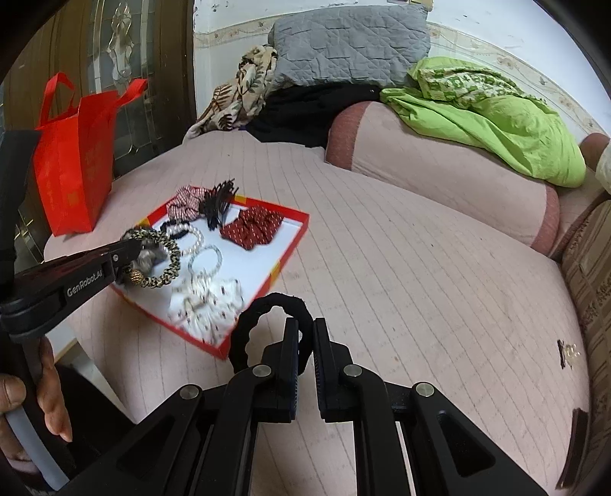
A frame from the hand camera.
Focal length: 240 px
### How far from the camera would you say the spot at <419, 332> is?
10.5 inches

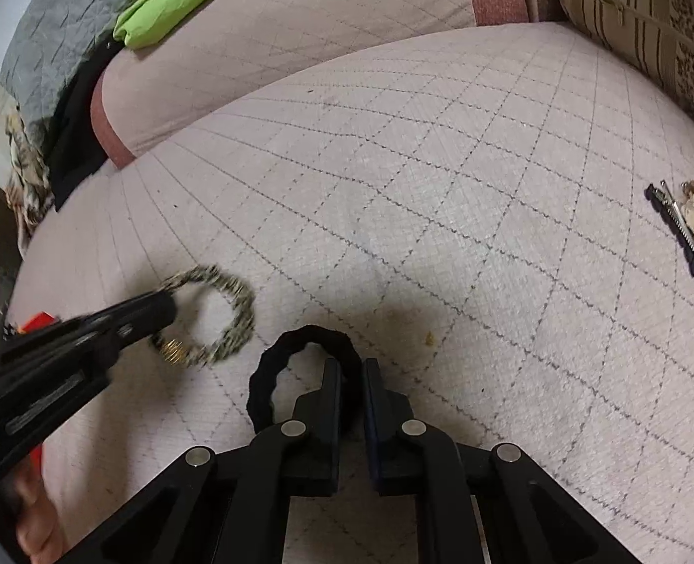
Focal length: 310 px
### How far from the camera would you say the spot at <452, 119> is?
7.1 inches

